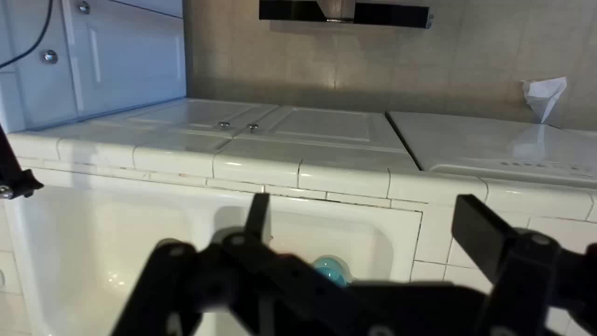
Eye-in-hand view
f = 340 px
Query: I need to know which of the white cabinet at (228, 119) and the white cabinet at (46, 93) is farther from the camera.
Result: white cabinet at (228, 119)
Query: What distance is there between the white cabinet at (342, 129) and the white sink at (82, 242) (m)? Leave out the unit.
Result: 0.751
